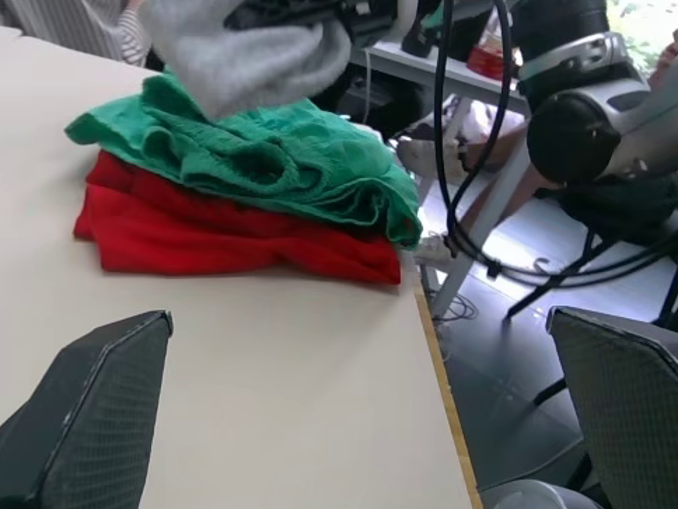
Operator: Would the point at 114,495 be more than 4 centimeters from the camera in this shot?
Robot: yes
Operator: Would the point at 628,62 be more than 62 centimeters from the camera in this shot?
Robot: no
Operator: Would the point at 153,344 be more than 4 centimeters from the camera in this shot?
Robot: yes
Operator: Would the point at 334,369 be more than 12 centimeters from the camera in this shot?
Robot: yes
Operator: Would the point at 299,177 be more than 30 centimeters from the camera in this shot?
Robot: yes
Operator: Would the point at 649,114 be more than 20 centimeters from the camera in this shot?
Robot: yes
